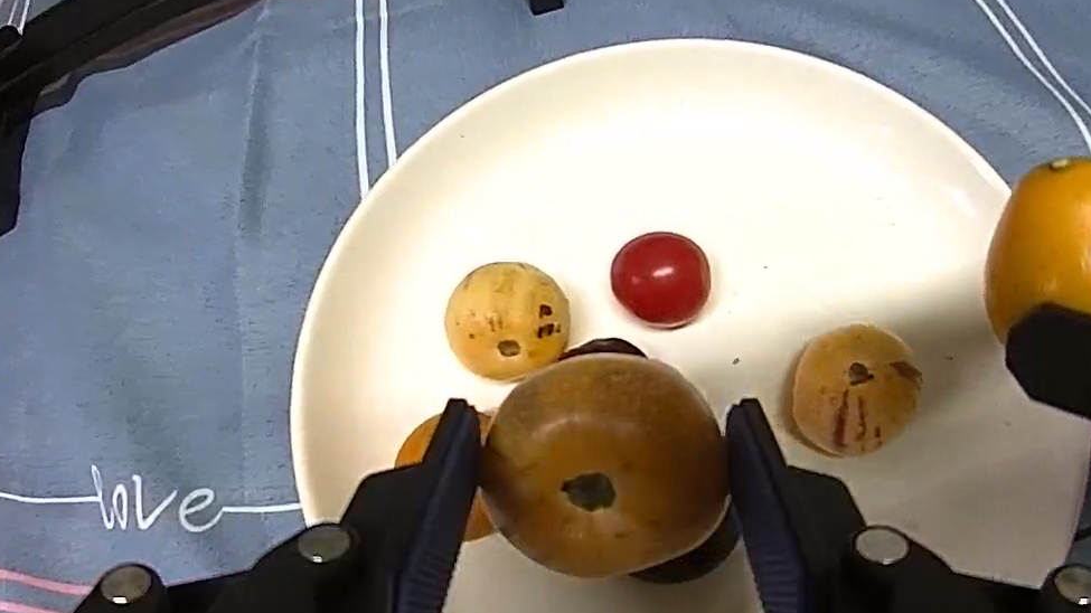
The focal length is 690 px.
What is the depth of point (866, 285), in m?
0.23
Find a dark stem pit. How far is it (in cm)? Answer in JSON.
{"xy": [601, 481], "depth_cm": 10.9}
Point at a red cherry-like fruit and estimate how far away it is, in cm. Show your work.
Position in the image: (659, 280)
Endpoints: (610, 280), (712, 280)
Span in the image = 712 - 610 = 102 px
Physical span: about 3.2 cm
Depth = focal length * physical span / span in the image = 690 * 3.2 / 102 = 21.6 cm
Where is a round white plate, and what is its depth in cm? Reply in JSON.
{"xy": [825, 112], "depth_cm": 24.6}
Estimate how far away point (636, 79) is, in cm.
25.5
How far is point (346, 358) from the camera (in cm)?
20.8
